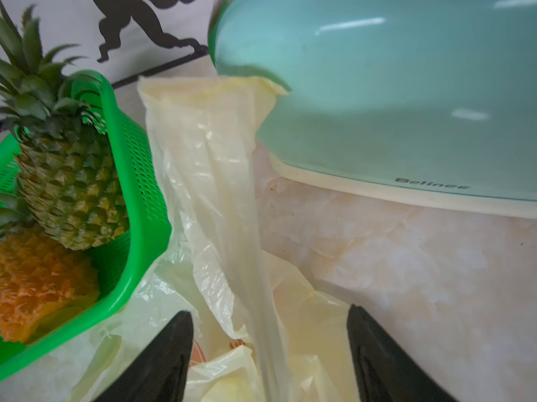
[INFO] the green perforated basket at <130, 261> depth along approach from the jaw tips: 9cm
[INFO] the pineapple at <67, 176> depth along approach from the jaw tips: 15cm
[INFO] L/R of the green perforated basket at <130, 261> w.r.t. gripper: left
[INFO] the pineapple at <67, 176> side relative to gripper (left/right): left
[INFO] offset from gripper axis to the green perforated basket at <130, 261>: left 12cm, down 5cm
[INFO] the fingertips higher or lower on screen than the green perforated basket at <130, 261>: lower
